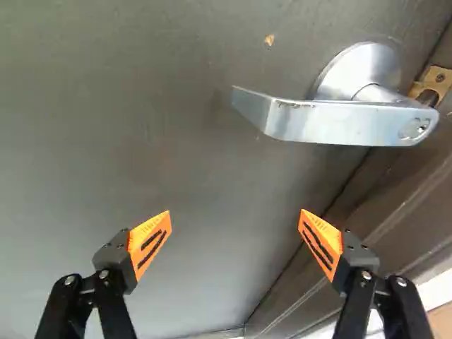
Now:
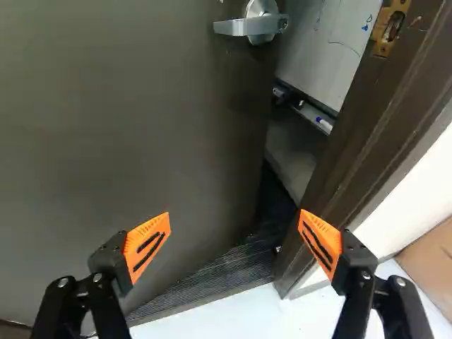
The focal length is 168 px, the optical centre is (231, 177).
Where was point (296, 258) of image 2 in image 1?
[271, 325]
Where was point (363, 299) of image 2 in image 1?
on the gripper
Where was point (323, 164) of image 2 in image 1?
hidden
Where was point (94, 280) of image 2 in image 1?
on the gripper
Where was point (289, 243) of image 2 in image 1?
[266, 304]
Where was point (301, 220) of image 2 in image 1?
on the gripper
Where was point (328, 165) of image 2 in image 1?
hidden
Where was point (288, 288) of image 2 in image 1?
out of view
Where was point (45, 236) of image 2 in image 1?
out of view
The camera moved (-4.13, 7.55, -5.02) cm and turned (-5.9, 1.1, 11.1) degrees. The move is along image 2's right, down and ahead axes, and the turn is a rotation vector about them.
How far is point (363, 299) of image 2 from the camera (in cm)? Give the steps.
In image 1: it moves with the camera, so can't triangulate
Depth by eye ≈ 9.0 cm
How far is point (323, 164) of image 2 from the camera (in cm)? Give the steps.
In image 1: hidden, so can't triangulate
Depth by eye ≈ 37.8 cm
